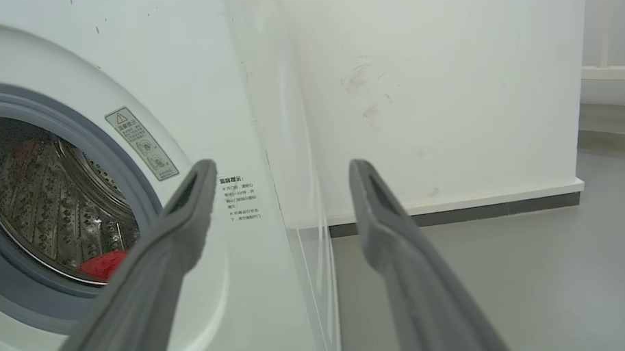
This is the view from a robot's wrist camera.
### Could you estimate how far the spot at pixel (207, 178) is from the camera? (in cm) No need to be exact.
10 cm.

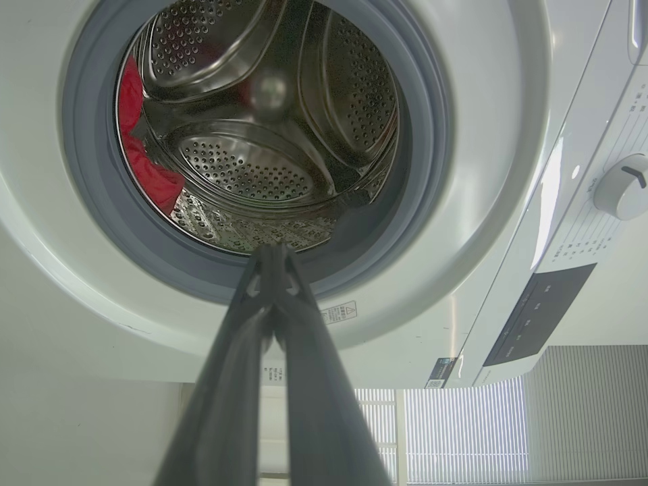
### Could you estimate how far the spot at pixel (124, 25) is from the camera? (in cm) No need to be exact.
23 cm.

